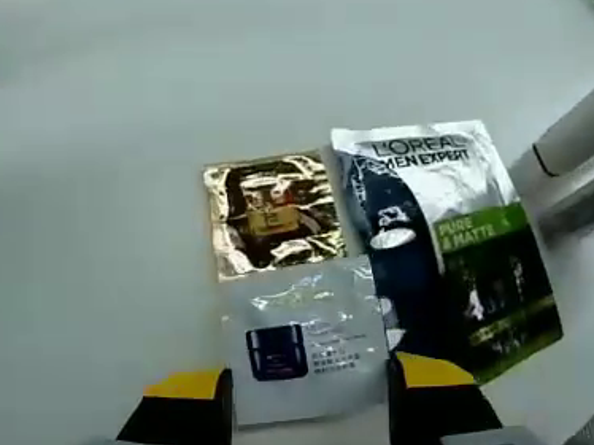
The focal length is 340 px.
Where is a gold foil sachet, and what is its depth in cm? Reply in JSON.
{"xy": [272, 205], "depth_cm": 16.9}
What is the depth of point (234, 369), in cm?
13.7
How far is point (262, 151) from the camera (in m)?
0.182
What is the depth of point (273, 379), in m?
0.138
